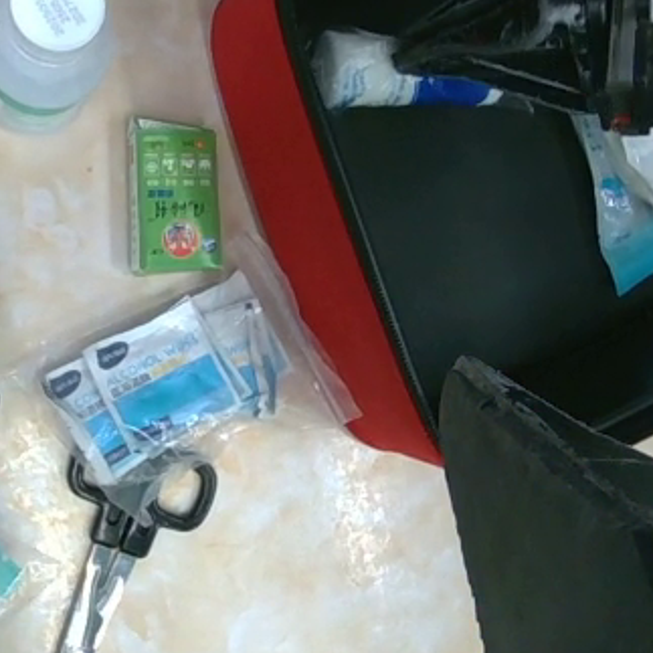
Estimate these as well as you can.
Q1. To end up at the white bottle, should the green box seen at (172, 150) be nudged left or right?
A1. left

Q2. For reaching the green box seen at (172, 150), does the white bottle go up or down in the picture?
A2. down

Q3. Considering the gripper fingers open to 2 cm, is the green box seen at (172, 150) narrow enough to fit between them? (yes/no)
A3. no

